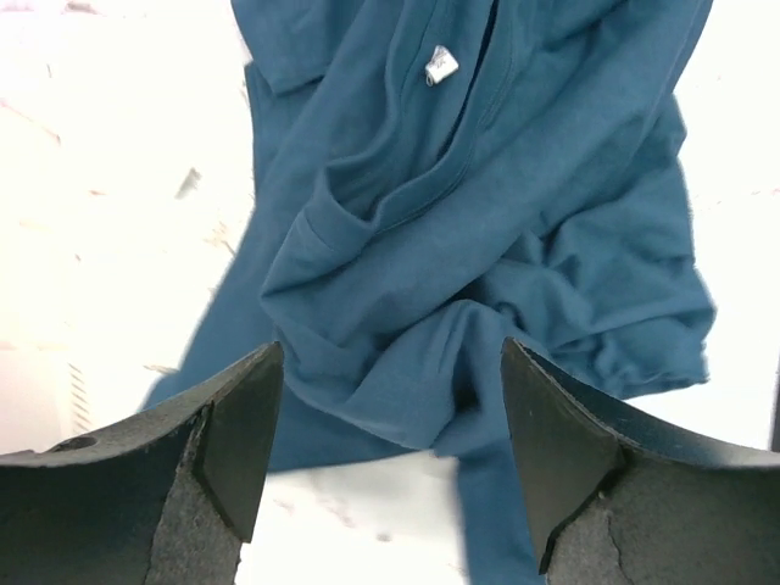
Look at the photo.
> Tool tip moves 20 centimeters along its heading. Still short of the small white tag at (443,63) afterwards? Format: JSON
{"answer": false}
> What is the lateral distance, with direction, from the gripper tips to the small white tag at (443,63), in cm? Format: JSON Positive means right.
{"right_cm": 2.5}
